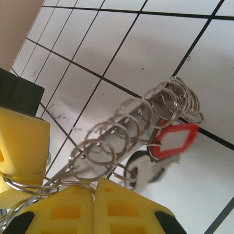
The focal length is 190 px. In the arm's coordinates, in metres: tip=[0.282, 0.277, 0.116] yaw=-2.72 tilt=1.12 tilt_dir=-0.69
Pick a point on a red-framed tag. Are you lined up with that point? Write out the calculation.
Red-framed tag: at (174, 140)
Spot straight below the gripper: (180, 201)
Error right in the picture ≈ 0.016 m, ignoring height (the point only appears left of the landing spot because of the viewpoint)
Error up in the picture ≈ 0.041 m
Picture right, in the arm's axes = (cos(yaw), sin(yaw)) = (cos(-2.72), sin(-2.72)) = (-0.912, -0.409)
Picture up, in the arm's axes = (-sin(yaw), cos(yaw)) = (0.409, -0.912)
Move = error right × picture right + error up × picture up = 0.016 × (-0.912, -0.409) + 0.041 × (0.409, -0.912) = (0.002, -0.044) m
New position = tip + move = (0.282, 0.277) + (0.002, -0.044) = (0.284, 0.233) m
Distance to move = √(0.002² + (-0.044)²) = 0.044 m
Lined up (within 0.02 m)? 0.044 ≥ 0.02, so no
